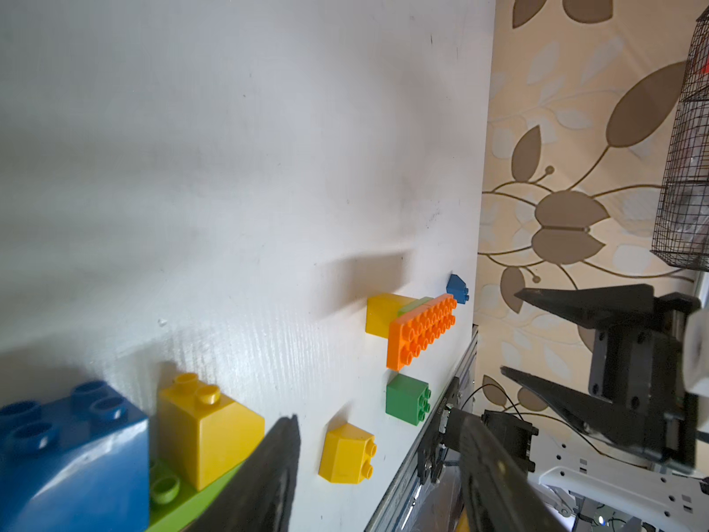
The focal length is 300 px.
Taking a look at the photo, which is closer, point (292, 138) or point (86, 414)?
point (86, 414)

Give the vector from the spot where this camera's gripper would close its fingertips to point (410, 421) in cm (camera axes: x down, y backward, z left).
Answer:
(10.6, -22.0, -5.3)

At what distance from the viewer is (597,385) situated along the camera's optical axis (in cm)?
21.9

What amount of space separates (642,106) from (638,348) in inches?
22.27

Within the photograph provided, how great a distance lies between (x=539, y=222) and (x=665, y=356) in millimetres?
524

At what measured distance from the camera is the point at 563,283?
631mm

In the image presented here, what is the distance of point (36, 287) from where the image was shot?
102mm

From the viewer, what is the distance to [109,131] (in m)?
0.111

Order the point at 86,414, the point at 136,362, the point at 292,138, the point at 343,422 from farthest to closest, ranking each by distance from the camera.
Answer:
the point at 343,422
the point at 292,138
the point at 136,362
the point at 86,414

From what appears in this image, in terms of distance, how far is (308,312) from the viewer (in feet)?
0.676

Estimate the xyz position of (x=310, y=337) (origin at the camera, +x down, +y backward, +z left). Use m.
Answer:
(0.047, -0.211, 0.029)

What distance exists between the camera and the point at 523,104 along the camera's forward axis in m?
0.609

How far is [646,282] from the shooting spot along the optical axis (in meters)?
0.549

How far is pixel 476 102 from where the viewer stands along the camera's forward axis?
494 mm

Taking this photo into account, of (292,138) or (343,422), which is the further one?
(343,422)

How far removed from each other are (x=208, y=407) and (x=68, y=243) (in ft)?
0.234

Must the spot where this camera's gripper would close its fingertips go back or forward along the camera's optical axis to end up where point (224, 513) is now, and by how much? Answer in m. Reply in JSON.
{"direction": "back", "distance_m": 0.033}

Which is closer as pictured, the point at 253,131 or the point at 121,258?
the point at 121,258

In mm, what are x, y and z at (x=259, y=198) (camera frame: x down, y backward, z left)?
(-34, -164, 50)

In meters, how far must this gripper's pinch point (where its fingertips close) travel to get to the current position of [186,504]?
0.079

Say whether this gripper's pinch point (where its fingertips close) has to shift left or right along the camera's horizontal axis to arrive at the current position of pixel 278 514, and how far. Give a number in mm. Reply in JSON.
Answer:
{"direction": "left", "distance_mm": 29}

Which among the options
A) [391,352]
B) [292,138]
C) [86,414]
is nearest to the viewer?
[86,414]

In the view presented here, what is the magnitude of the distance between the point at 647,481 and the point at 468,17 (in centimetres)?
64.0

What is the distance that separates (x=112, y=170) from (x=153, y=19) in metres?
0.055

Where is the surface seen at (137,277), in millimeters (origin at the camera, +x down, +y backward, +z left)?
(4, -123, 84)

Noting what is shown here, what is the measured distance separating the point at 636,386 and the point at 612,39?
64.2 centimetres

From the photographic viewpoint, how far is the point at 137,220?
0.397ft
